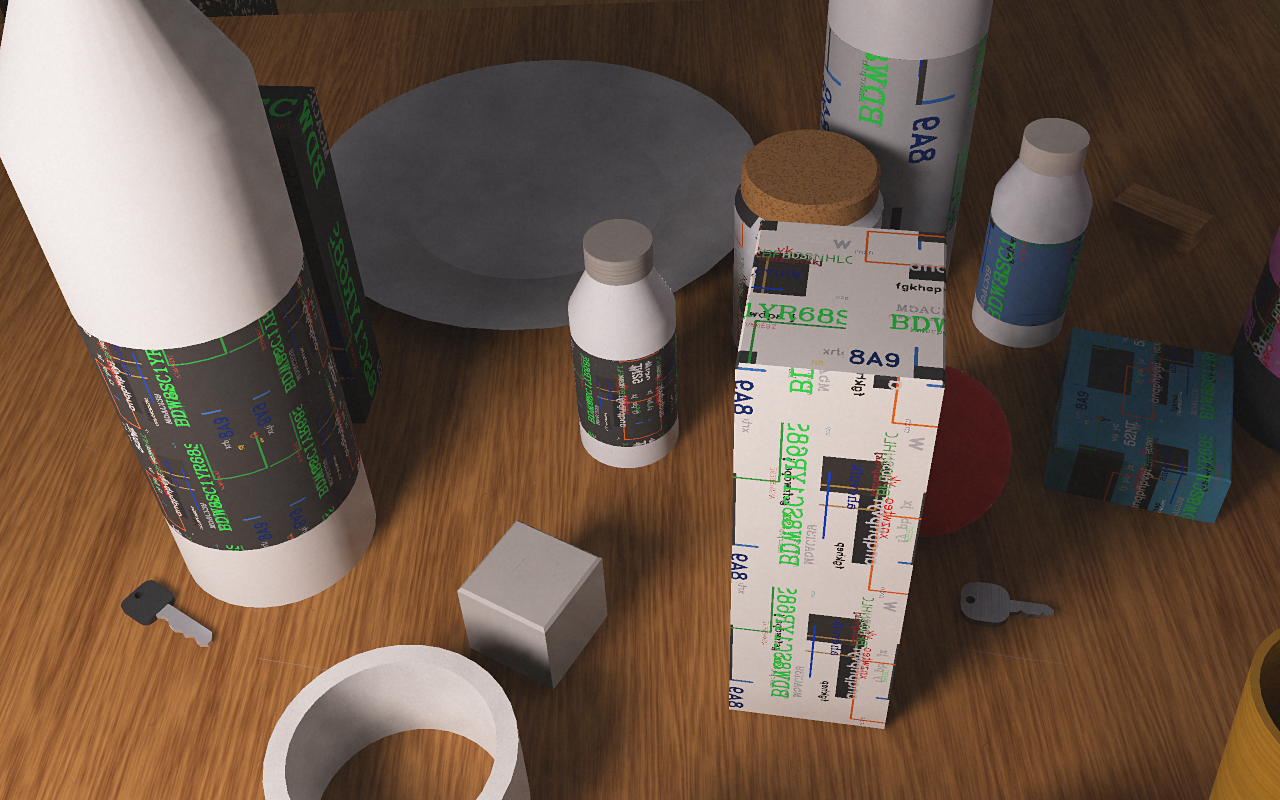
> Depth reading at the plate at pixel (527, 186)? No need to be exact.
79 cm
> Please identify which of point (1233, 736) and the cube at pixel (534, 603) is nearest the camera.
point (1233, 736)
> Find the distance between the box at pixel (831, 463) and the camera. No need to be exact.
42 cm
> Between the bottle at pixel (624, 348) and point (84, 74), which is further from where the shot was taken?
the bottle at pixel (624, 348)
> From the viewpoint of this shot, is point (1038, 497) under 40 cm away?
no
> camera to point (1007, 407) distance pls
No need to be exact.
65 cm
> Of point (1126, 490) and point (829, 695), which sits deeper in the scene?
point (1126, 490)
